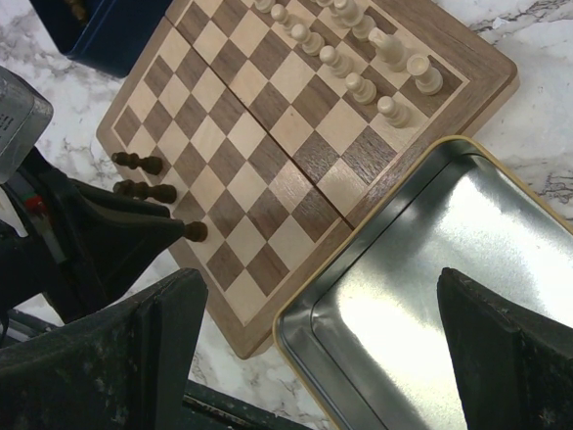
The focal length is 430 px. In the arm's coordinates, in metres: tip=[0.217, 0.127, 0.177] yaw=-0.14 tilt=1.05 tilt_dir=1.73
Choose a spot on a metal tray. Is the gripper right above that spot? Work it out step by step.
Metal tray: at (464, 220)
Going straight down, the gripper lands at: (438, 272)
Error right in the image ≈ 0.020 m
Error up in the image ≈ 0.034 m
Image right, in the arm's axes = (cos(yaw), sin(yaw)) = (cos(-0.14), sin(-0.14)) = (0.990, -0.140)
Image up, in the arm's axes = (-sin(yaw), cos(yaw)) = (0.140, 0.990)
Move = error right * image right + error up * image up = 0.020 * (0.990, -0.140) + 0.034 * (0.140, 0.990) = (0.025, 0.031) m
Target = tip + move = (0.217, 0.127) + (0.025, 0.031) = (0.242, 0.158) m
Distance to move = sqrt(0.025^2 + 0.031^2) = 0.040 m
Lined up (within 0.02 m)? 0.040 >= 0.02, so no
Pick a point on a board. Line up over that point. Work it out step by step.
Board: at (289, 158)
Going straight down, the gripper lands at: (438, 272)
Error right in the image ≈ -0.101 m
Error up in the image ≈ 0.088 m
Image right, in the arm's axes = (cos(yaw), sin(yaw)) = (cos(-0.14), sin(-0.14)) = (0.990, -0.140)
Image up, in the arm's axes = (-sin(yaw), cos(yaw)) = (0.140, 0.990)
Move = error right * image right + error up * image up = -0.101 * (0.990, -0.140) + 0.088 * (0.140, 0.990) = (-0.088, 0.101) m
Target = tip + move = (0.217, 0.127) + (-0.088, 0.101) = (0.129, 0.228) m
Distance to move = sqrt((-0.088)^2 + 0.101^2) = 0.134 m
Lined up before moving (within 0.02 m)? 0.134 >= 0.02, so no
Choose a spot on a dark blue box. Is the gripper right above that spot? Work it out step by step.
Dark blue box: at (105, 44)
Going straight down, the gripper lands at: (438, 272)
Error right in the image ≈ -0.304 m
Error up in the image ≈ 0.225 m
Image right, in the arm's axes = (cos(yaw), sin(yaw)) = (cos(-0.14), sin(-0.14)) = (0.990, -0.140)
Image up, in the arm's axes = (-sin(yaw), cos(yaw)) = (0.140, 0.990)
Move = error right * image right + error up * image up = -0.304 * (0.990, -0.140) + 0.225 * (0.140, 0.990) = (-0.269, 0.265) m
Target = tip + move = (0.217, 0.127) + (-0.269, 0.265) = (-0.052, 0.392) m
Distance to move = sqrt((-0.269)^2 + 0.265^2) = 0.378 m
Lined up (within 0.02 m)? 0.378 >= 0.02, so no
